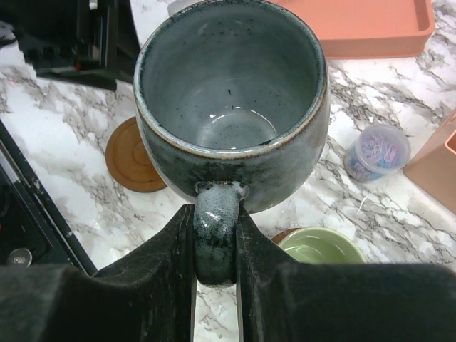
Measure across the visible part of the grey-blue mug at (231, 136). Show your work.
Real size: about 7.9 cm
Edges: (155, 167), (328, 98)
Size in the image = sqrt((328 - 155)^2 + (167 - 98)^2) = 186 px
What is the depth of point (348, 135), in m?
0.414
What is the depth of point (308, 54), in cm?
13.6
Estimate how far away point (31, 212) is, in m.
0.399
